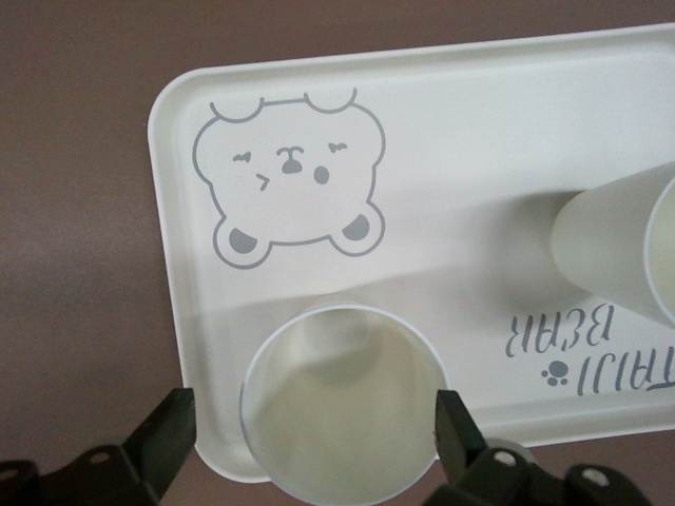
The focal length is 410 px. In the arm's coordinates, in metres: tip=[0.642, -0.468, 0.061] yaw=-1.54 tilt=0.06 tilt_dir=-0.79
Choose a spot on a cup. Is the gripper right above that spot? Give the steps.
Cup: at (341, 385)
Going straight down, the gripper lands at: (317, 364)
Gap right in the image ≈ 0.013 m
Gap up in the image ≈ -0.010 m
Image right, in the arm's axes = (cos(yaw), sin(yaw)) = (cos(-1.54), sin(-1.54)) = (0.031, -1.000)
Image up, in the arm's axes = (-sin(yaw), cos(yaw)) = (1.000, 0.031)
Move = gap right · image right + gap up · image up = 0.013 · (0.031, -1.000) + (-0.010) · (1.000, 0.031) = (-0.010, -0.013) m
Target = tip + move = (0.642, -0.468) + (-0.010, -0.013) = (0.632, -0.481) m
Length of the move = √((-0.010)² + (-0.013)²) = 0.016 m
Lined up (within 0.02 m)? 0.016 < 0.02, so yes
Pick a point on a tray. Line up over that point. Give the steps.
Tray: at (399, 181)
Going straight down, the gripper lands at: (317, 364)
Gap right in the image ≈ 0.046 m
Gap up in the image ≈ 0.100 m
Image right, in the arm's axes = (cos(yaw), sin(yaw)) = (cos(-1.54), sin(-1.54)) = (0.031, -1.000)
Image up, in the arm's axes = (-sin(yaw), cos(yaw)) = (1.000, 0.031)
Move = gap right · image right + gap up · image up = 0.046 · (0.031, -1.000) + 0.100 · (1.000, 0.031) = (0.101, -0.043) m
Target = tip + move = (0.642, -0.468) + (0.101, -0.043) = (0.743, -0.511) m
Length of the move = √(0.101² + (-0.043)²) = 0.110 m
Lined up to begin with (within 0.02 m)? 0.110 ≥ 0.02, so no
